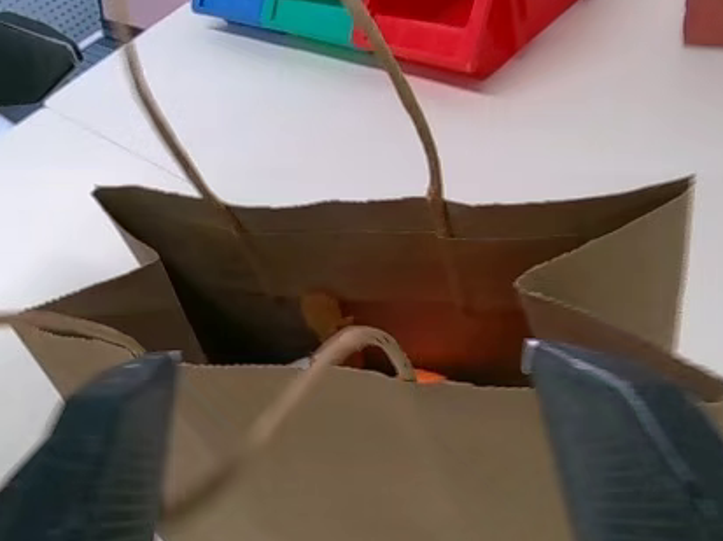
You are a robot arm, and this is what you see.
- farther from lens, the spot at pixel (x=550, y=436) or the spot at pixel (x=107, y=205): the spot at pixel (x=107, y=205)
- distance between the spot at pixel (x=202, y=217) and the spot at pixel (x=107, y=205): 1.7 inches
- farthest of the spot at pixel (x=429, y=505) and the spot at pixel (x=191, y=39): the spot at pixel (x=191, y=39)
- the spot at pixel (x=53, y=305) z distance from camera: 8.9 inches
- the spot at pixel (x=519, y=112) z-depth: 19.5 inches
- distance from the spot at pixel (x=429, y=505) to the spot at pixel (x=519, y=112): 14.2 inches
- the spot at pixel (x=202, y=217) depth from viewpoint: 10.1 inches
